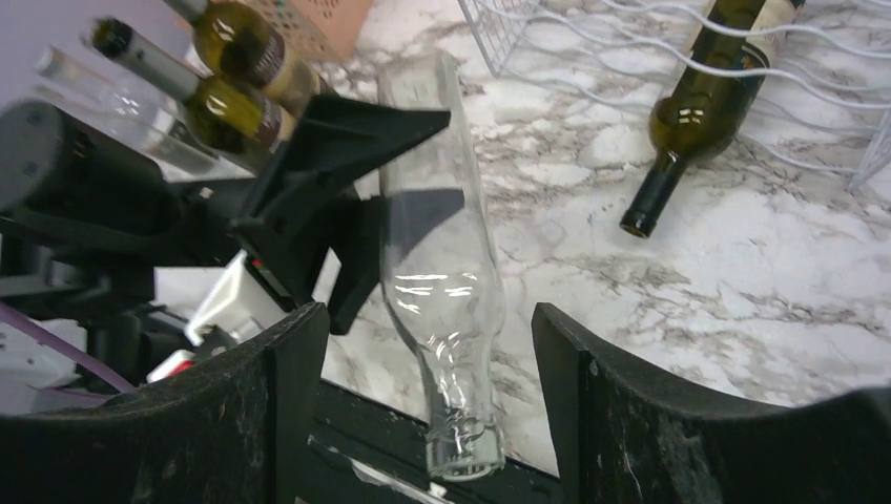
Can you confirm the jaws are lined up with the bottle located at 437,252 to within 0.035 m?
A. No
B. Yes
A

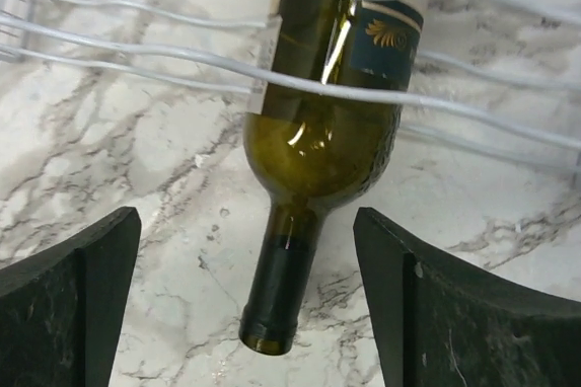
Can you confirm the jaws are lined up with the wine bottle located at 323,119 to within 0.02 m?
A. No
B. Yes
A

